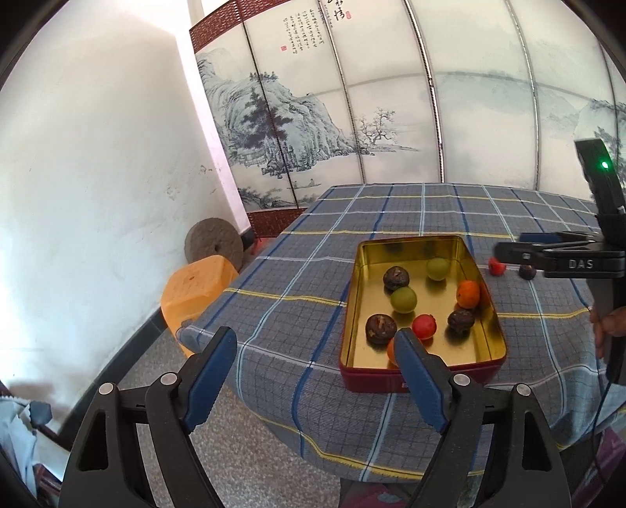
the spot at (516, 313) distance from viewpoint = 24.1 cm.
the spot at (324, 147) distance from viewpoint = 129.8 cm.
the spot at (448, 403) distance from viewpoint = 6.0 cm.
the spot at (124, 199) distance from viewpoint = 107.1 cm.
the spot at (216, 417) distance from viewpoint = 79.7 cm.
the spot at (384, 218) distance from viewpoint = 55.0 cm.
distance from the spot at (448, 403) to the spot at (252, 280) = 43.4 cm.
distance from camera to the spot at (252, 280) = 46.2 cm.
